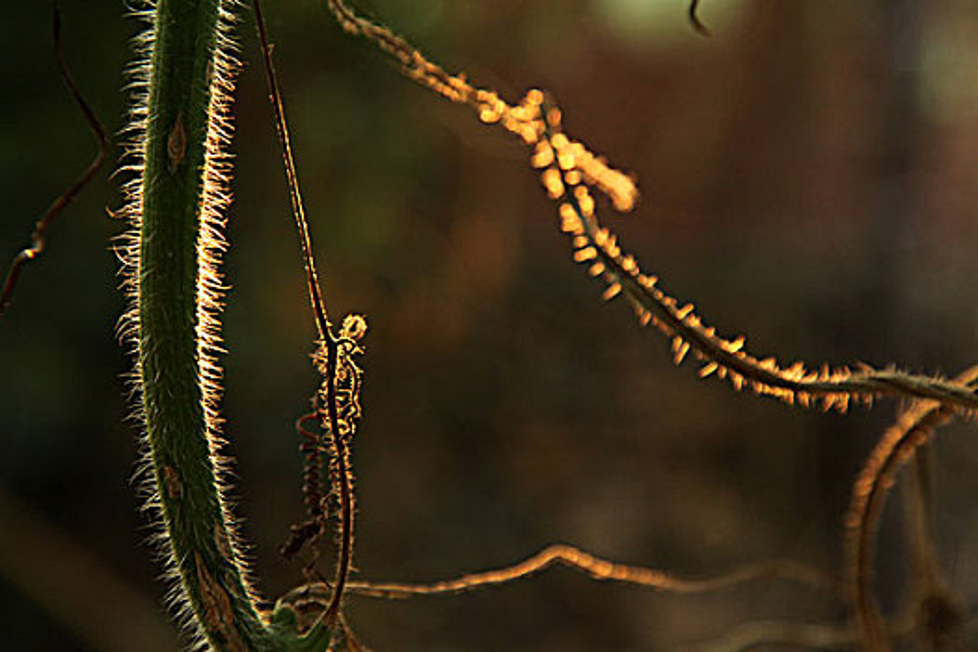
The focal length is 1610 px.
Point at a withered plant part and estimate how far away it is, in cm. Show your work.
Pixel: (604, 574)
Edge pixels: (351, 585), (835, 582)
Size in the image = √((835 - 351)² + (585 - 582)²) = 484 px
Actual size ≈ 7.5 cm
Depth = focal length · actual size / size in the image = 1610 · 7.5 / 484 = 24.9 cm
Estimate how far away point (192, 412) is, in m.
0.185
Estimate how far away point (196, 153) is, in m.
0.184
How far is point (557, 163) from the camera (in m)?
0.211
